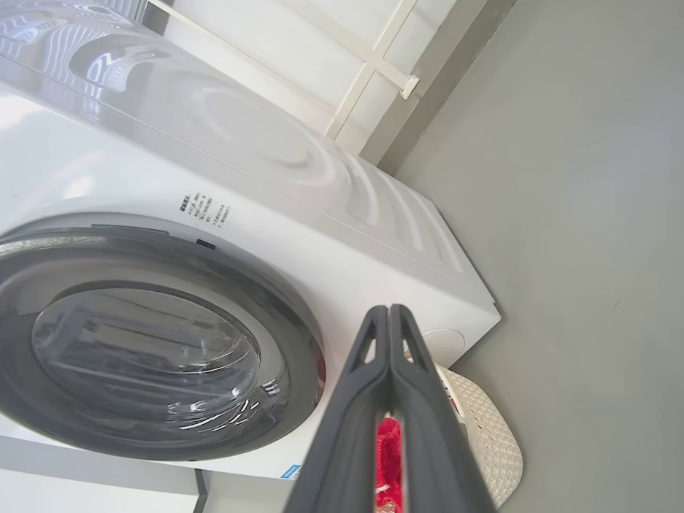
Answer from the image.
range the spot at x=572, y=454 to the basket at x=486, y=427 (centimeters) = 10.0
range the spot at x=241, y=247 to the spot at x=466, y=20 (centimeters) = 95.0
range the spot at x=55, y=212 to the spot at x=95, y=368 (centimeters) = 26.7
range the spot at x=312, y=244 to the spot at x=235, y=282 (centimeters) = 9.2
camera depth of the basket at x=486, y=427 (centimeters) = 40.3
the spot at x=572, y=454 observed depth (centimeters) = 37.7
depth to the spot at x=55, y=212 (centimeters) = 37.6
